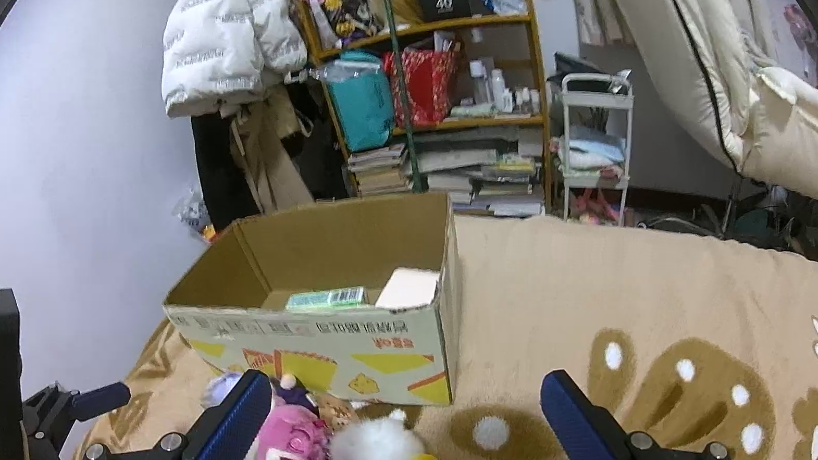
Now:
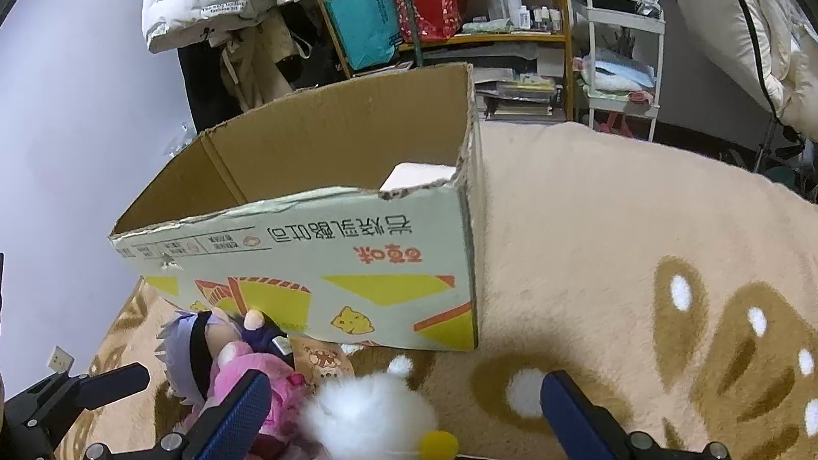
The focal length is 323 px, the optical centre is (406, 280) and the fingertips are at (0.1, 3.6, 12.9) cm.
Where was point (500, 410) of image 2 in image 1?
[469, 444]
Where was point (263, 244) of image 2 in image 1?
[310, 332]
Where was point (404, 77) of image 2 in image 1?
[401, 202]
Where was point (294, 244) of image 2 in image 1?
[332, 334]
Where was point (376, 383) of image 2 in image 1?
[383, 423]
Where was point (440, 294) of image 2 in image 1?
[425, 366]
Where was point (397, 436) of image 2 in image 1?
[397, 457]
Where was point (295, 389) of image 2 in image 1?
[319, 430]
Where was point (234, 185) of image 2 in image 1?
[259, 270]
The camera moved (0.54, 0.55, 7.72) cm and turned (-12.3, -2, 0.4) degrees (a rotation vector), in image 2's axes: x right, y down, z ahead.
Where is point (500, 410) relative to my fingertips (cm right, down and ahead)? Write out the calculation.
Match in image 1: (469, 444)
Lens distortion: too large to triangulate
Depth by eye ≈ 15.4 cm
Right of the camera ≈ 4.9 cm
Down from the camera ≈ 6.8 cm
Offset = (right, down, depth) - fingertips = (4.9, 6.8, 15.4) - (0.1, 3.6, 12.9) = (4.8, 3.2, 2.5) cm
If I closed now, would that point be between the fingertips? no
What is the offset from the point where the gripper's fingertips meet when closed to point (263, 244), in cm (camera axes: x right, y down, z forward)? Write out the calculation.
Match in image 1: (310, 332)
Lens distortion: too large to triangulate
Depth by eye ≈ 12.3 cm
Right of the camera ≈ -5.9 cm
Down from the camera ≈ -1.5 cm
Offset = (right, down, depth) - fingertips = (-5.9, -1.5, 12.3) - (0.1, 3.6, 12.9) = (-6.0, -5.1, -0.6) cm
If I closed now, would that point be between the fingertips? no
